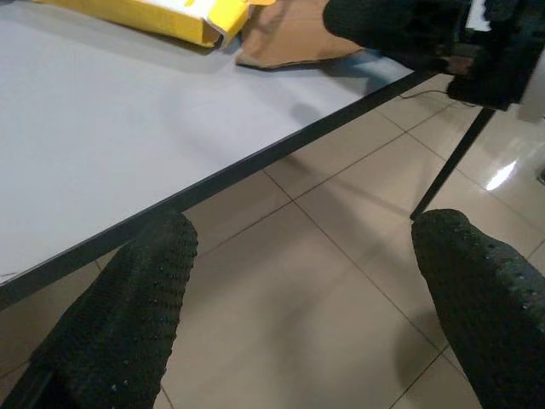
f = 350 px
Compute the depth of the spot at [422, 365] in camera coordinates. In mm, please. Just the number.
802
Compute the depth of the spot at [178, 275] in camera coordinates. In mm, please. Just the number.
84
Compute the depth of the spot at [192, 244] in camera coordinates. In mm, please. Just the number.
96
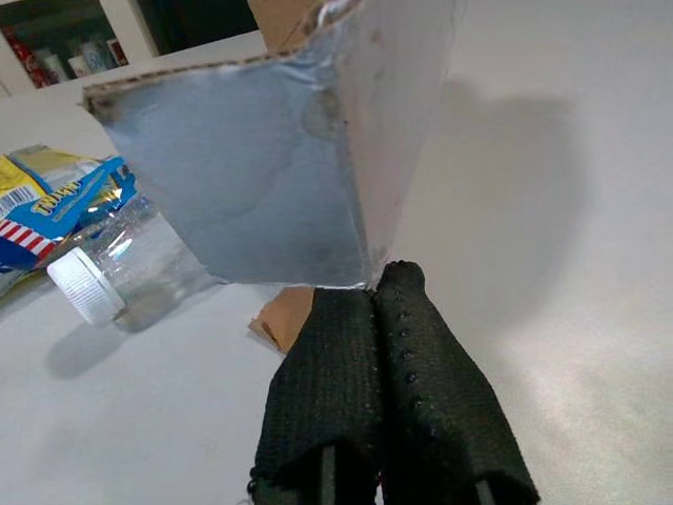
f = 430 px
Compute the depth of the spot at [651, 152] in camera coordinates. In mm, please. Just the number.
203
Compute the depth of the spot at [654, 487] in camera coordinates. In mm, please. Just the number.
102
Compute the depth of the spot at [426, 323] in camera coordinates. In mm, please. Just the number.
72
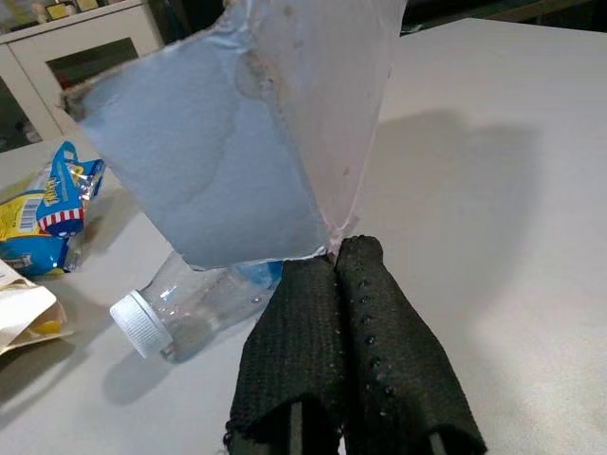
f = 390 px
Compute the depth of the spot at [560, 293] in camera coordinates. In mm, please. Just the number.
162
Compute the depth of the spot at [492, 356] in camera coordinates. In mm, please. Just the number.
145
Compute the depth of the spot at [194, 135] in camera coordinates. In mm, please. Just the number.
63
